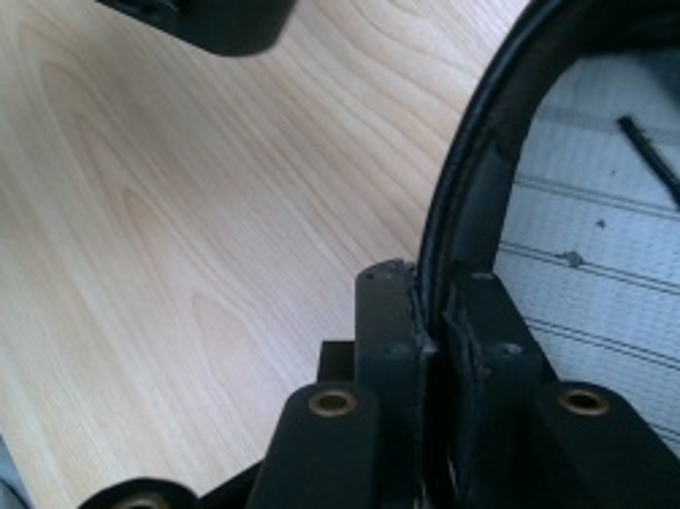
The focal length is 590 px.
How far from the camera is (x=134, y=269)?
0.810 feet

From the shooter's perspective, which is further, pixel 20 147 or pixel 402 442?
pixel 20 147

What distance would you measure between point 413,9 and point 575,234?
0.09 metres

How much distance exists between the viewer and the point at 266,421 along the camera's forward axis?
20.8 cm

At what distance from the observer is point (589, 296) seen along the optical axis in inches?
6.36

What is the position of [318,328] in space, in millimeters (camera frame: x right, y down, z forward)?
(-7, 26, 202)

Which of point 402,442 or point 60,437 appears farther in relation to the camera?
point 60,437

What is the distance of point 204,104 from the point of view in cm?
23.7

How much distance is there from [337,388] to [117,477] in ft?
0.66

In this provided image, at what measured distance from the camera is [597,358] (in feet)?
0.52

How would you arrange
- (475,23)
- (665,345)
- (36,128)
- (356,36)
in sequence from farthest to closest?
(36,128) → (356,36) → (475,23) → (665,345)

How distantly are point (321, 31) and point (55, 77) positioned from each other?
0.467ft

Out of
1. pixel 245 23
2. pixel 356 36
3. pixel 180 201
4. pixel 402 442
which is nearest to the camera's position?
pixel 402 442

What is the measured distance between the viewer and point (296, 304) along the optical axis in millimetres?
207

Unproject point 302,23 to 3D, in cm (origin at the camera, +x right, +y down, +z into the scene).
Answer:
(-1.3, -8.4, 21.9)

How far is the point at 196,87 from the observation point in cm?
24.0

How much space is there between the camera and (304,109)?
0.21 metres

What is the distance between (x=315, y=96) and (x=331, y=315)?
3.09 inches

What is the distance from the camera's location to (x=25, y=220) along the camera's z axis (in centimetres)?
28.3

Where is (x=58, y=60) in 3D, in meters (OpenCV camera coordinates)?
(-0.130, -0.089, 0.283)

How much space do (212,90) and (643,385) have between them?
7.28 inches

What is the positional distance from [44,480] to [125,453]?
0.05 m

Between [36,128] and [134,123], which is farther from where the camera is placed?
[36,128]
